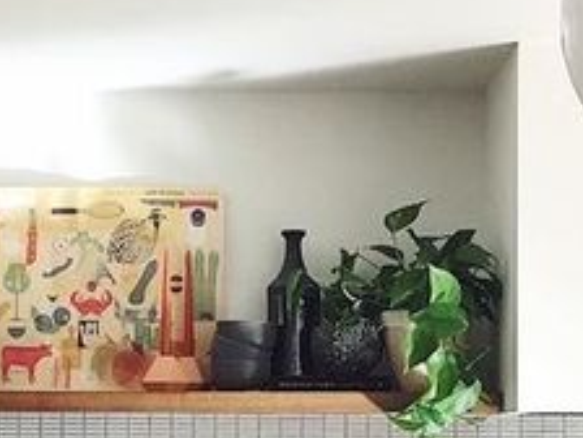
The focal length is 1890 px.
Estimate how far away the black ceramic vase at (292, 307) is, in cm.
387.9
